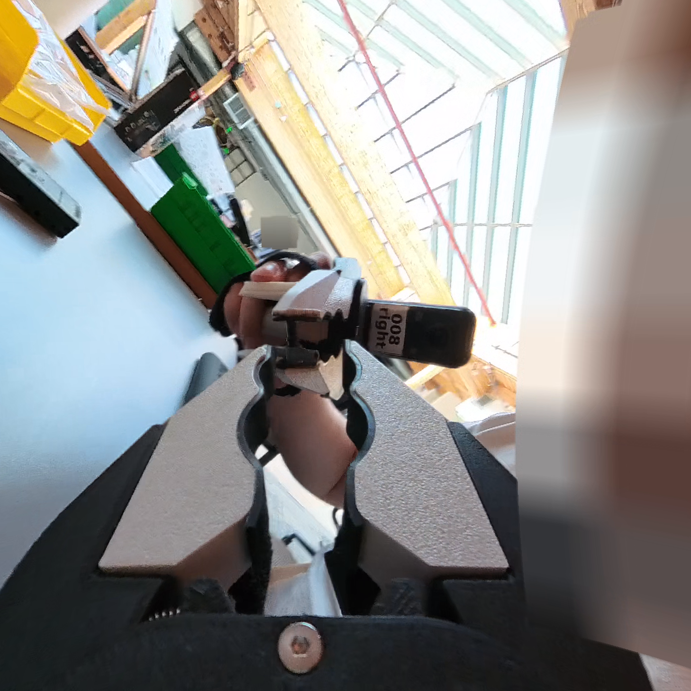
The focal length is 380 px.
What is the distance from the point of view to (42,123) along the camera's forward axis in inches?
18.34

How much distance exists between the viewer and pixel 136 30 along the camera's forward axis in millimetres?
4975

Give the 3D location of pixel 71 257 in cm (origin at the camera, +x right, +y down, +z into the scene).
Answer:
(-27.3, -8.5, 36.3)

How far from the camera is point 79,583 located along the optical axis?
0.054 meters

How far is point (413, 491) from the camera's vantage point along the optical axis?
75 millimetres

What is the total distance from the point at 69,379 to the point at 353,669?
27.2 cm

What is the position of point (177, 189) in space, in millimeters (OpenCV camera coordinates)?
(-342, -308, 773)

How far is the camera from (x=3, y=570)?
0.425 feet

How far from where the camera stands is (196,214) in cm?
79.4

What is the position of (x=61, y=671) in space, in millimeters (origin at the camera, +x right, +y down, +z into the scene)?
(-38, 44, 44)

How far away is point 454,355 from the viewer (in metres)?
0.290

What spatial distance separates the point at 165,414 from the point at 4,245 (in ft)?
0.580

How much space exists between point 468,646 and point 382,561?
0.021 meters

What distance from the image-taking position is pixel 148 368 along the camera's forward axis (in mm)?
355

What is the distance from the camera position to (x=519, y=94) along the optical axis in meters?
5.410
